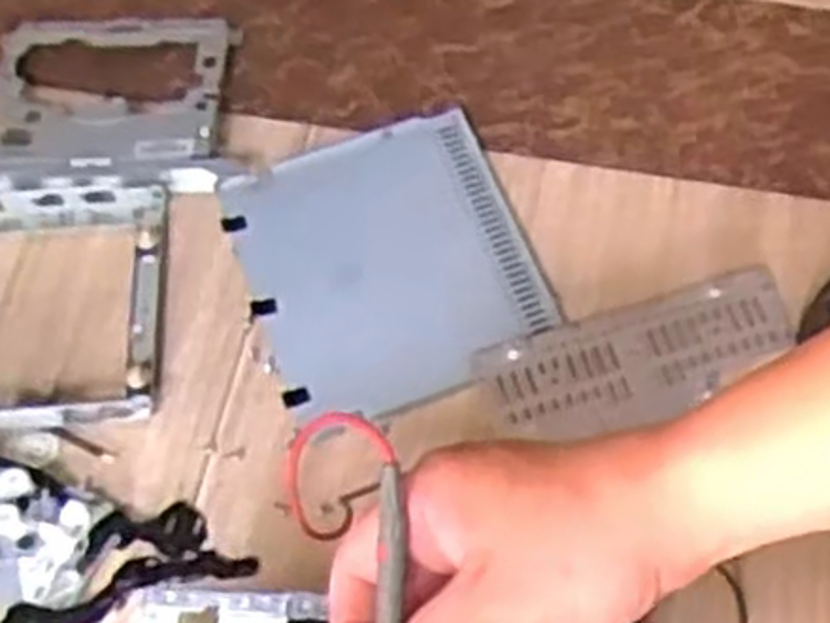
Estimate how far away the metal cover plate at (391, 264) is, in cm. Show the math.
Endpoints: (250, 316), (517, 220)
Real size ≈ 16.5 cm
Apparent size = √((517 - 250)² + (316 - 220)²) = 284 px
Focal length ≈ 1270 px
Distance = focal length · real size / apparent size = 1270 · 16.5 / 284 = 73.8 cm
